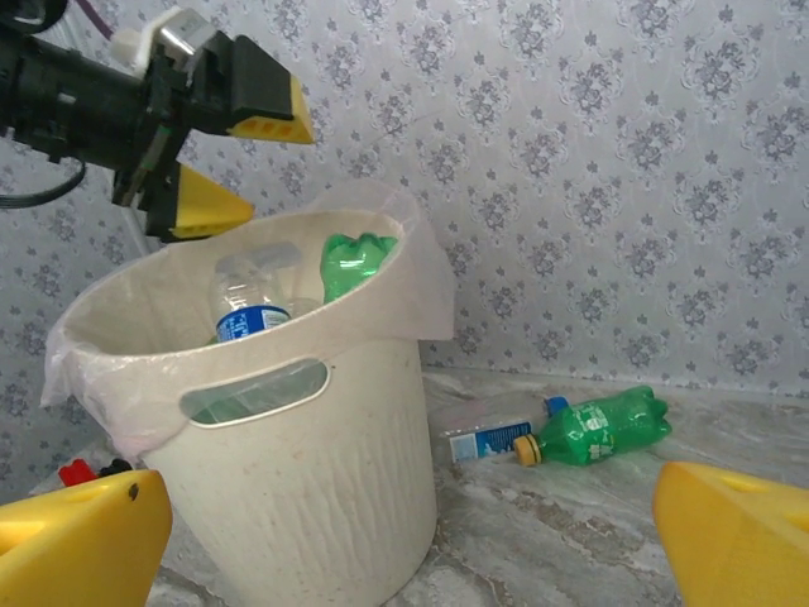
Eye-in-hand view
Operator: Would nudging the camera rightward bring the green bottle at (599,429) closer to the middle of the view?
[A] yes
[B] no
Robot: [A]
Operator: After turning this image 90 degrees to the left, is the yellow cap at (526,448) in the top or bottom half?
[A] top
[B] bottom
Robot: [A]
